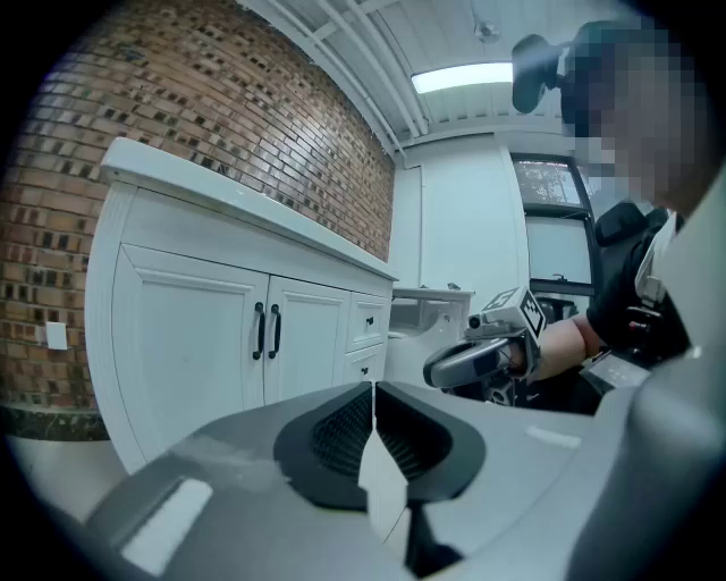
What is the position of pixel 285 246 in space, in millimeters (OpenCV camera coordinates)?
(-196, -111, 387)

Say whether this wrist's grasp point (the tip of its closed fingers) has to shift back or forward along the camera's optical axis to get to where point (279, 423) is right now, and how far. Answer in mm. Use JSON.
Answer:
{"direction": "back", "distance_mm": 58}

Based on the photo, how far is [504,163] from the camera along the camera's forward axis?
1413 mm

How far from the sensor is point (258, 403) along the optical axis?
12.48 inches

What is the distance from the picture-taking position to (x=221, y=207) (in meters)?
0.235

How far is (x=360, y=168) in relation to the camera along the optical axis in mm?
1422

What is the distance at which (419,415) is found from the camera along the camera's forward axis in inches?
2.50

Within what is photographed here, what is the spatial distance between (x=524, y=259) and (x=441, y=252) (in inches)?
32.75

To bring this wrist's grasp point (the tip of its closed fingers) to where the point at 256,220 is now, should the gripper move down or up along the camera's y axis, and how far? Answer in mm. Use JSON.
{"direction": "up", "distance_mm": 200}

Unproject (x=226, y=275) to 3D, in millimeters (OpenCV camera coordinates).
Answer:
(-268, -33, 274)

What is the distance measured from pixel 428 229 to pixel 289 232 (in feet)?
5.994

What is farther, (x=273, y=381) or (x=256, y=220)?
(x=273, y=381)

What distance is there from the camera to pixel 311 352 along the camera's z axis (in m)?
0.465

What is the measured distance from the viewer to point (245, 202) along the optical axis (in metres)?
0.259

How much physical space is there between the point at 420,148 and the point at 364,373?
2994mm

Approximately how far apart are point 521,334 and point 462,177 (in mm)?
2340

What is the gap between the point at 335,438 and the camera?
0.062 metres

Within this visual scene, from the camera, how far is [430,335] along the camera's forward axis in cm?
111.0

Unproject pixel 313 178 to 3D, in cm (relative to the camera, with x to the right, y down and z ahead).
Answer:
(-33.5, -73.1, 95.5)

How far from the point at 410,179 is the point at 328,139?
1.437m

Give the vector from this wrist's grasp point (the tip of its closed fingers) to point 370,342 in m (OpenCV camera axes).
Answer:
(0.013, 0.174, 0.653)

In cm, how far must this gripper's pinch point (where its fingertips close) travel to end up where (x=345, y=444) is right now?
5.1

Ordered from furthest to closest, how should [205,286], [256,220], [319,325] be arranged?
1. [319,325]
2. [256,220]
3. [205,286]

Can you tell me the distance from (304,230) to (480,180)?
2.228 m

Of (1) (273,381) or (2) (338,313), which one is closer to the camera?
(1) (273,381)

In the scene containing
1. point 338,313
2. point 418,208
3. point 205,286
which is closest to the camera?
point 205,286

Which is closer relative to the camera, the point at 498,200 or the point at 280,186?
the point at 280,186
